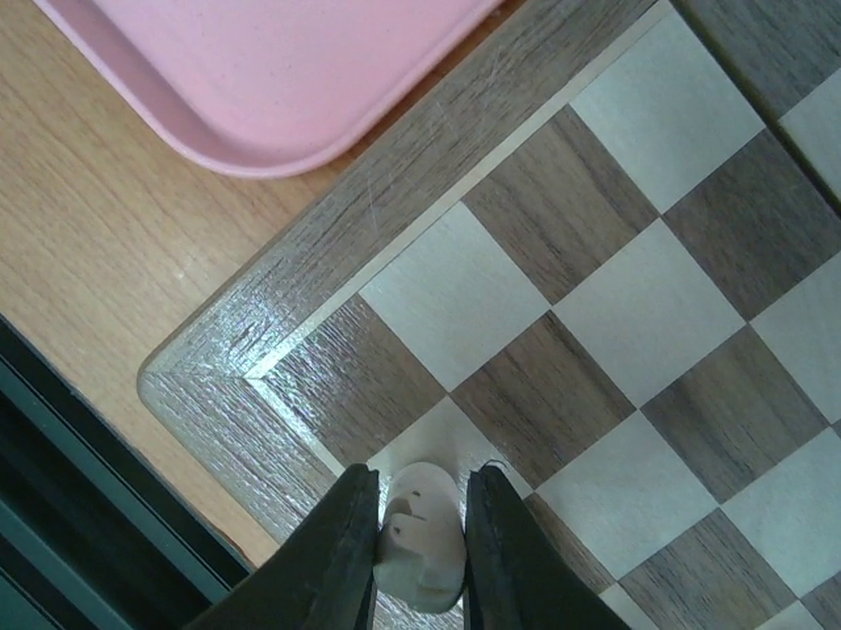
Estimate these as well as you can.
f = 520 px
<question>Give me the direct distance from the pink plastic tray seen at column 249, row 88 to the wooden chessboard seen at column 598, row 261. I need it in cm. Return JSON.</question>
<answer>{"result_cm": 9.6}</answer>
